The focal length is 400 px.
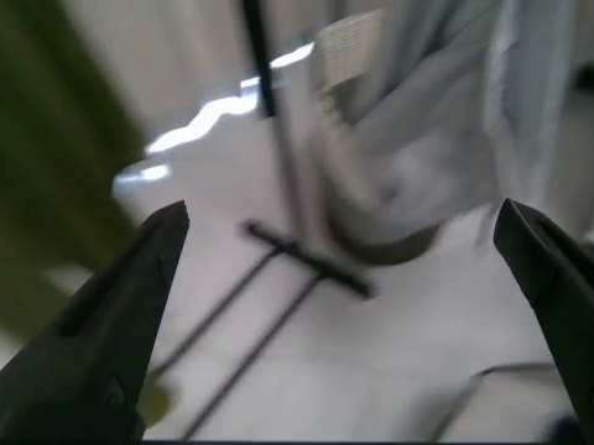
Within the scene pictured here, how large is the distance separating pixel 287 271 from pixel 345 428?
0.39 m

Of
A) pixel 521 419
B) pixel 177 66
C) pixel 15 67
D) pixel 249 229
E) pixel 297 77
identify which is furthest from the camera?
pixel 297 77

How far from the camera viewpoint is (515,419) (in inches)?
20.12

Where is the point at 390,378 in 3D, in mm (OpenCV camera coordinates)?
(195, 326, 822)

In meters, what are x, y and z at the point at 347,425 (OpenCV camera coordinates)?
(0.099, 0.400, 0.777)

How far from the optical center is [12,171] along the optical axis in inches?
15.23

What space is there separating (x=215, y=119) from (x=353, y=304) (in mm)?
928

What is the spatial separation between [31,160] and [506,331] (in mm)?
910

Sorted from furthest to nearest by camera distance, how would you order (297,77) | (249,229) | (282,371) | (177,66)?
(297,77) → (177,66) → (249,229) → (282,371)

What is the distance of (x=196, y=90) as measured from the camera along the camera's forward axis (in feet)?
4.72

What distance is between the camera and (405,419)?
30.31 inches

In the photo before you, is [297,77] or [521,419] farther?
[297,77]

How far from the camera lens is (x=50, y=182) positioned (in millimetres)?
431

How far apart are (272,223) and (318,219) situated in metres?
0.13

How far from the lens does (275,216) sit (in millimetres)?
1145

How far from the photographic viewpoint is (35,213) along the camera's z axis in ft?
1.33

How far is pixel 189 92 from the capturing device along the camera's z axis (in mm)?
1422

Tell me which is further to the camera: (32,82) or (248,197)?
(248,197)

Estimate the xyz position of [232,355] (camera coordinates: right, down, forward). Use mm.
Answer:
(-143, 296, 891)

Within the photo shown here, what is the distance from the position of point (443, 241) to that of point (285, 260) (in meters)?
0.42

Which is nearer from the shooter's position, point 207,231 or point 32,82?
point 32,82

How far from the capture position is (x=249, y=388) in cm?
84.4

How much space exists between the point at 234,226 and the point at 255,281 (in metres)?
0.20
